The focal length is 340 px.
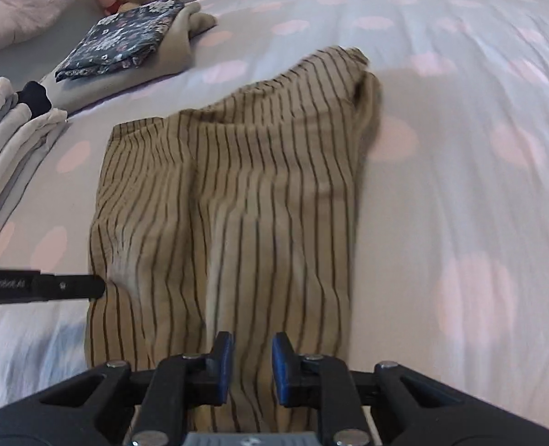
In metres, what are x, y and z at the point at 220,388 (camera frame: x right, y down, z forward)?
(-0.015, 0.046, 0.087)

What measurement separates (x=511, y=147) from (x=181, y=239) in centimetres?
33.0

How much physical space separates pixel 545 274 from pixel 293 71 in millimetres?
343

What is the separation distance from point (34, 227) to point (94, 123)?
0.728 ft

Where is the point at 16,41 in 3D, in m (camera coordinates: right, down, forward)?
(-1.142, -0.877, 1.060)

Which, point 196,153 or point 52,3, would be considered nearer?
point 196,153

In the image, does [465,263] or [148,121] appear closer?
[465,263]

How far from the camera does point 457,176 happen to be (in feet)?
0.912

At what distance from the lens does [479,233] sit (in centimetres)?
24.0

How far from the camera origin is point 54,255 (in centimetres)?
34.7

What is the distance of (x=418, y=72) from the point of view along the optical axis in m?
0.389

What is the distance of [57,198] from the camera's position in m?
0.417

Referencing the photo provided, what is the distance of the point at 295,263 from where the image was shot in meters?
0.223

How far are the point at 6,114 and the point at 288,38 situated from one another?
504mm

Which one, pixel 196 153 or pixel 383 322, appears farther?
pixel 196 153

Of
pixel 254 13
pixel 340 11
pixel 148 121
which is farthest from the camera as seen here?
pixel 254 13

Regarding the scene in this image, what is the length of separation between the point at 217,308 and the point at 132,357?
8.4cm

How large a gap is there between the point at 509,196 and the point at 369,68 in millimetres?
257

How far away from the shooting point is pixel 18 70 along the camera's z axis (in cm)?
116.6

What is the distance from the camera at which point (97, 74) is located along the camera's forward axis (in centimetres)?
54.1

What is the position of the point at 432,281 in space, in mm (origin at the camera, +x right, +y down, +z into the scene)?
(115, 40, 228)

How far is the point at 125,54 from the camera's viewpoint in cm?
49.3

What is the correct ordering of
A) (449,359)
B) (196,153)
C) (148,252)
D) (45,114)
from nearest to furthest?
(449,359), (148,252), (196,153), (45,114)
